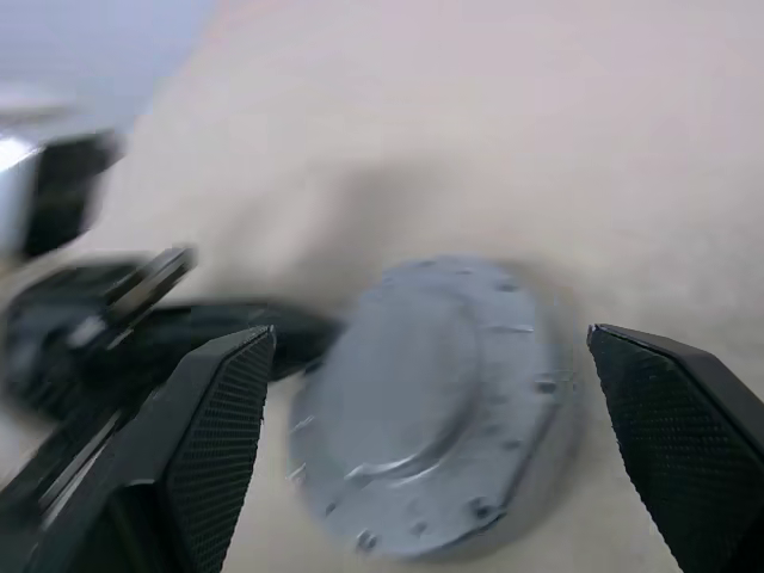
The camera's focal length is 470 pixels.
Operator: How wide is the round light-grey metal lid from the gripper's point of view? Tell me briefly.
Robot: To grasp the round light-grey metal lid, the gripper must open about 87 mm.
